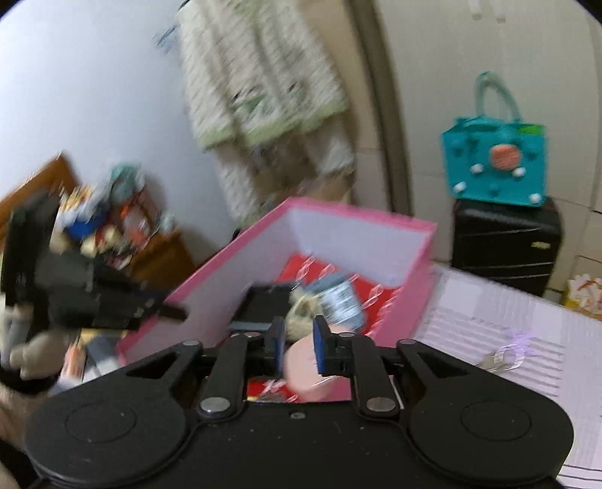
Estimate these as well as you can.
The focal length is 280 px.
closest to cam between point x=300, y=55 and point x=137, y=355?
point x=137, y=355
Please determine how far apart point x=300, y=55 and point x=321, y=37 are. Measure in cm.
approximately 16 cm
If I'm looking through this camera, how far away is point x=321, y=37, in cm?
approximately 84 cm
